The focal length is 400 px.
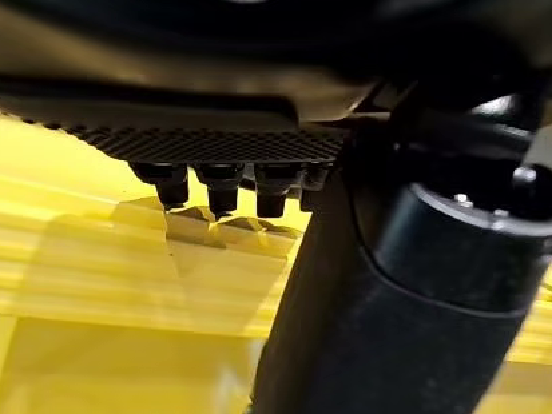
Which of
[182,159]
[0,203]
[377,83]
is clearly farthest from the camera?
[0,203]

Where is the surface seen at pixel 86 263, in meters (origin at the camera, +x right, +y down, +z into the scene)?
(-0.059, 0.018, 0.122)

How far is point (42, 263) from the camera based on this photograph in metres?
0.118

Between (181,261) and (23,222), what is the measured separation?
0.155 ft

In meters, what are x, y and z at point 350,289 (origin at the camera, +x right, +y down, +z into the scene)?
(0.013, 0.015, 0.070)

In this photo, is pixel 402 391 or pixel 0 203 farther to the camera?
pixel 0 203

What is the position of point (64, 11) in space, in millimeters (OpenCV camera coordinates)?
(-27, -25, 52)

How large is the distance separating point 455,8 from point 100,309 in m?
0.124

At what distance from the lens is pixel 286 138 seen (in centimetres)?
7.6

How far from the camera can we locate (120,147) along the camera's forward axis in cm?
8.3

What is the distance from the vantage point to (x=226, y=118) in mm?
68

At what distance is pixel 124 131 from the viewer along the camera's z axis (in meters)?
0.075

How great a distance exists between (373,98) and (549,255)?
37 mm

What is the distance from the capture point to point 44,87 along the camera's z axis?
0.201 ft

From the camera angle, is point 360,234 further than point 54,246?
No

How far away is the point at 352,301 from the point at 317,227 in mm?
15

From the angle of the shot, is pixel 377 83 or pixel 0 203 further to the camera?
pixel 0 203

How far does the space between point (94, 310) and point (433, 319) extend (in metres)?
0.105

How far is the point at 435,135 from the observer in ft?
0.207

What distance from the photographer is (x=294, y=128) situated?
71mm

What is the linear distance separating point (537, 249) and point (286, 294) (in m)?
0.044

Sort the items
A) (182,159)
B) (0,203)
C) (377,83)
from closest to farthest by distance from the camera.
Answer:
1. (377,83)
2. (182,159)
3. (0,203)

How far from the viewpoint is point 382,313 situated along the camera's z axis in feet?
0.231
